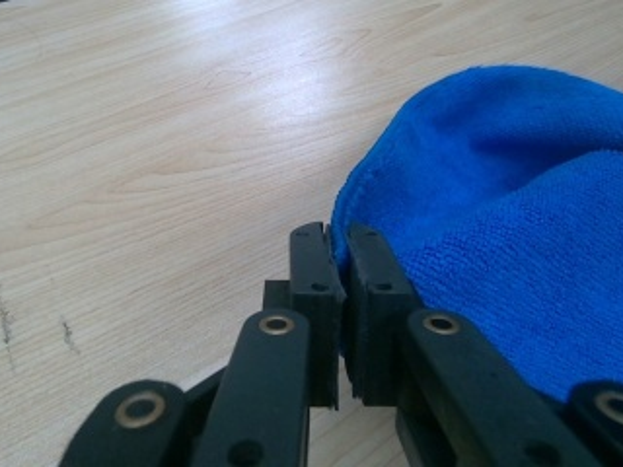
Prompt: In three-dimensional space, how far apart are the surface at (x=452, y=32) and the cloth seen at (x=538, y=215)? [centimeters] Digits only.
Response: 21.6

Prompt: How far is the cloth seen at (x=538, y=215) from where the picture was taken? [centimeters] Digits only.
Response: 14.4

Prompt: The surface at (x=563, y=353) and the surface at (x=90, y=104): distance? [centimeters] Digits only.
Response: 26.3

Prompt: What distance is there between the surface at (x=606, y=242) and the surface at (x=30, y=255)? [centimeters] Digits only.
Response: 23.0

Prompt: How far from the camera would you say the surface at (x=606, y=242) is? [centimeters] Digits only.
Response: 15.3

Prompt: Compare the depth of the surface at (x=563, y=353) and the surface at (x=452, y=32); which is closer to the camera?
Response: surface at (x=563, y=353)

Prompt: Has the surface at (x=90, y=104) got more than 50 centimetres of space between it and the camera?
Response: No

